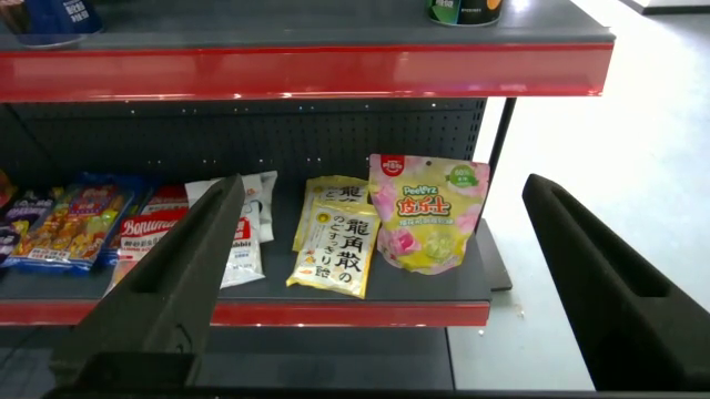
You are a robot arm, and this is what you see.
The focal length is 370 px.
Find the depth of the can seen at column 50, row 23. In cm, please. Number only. 28.1
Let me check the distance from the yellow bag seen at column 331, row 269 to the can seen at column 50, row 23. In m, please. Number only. 0.451
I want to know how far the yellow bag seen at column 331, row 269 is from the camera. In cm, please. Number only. 60.0
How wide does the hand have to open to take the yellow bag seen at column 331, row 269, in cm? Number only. 12.0
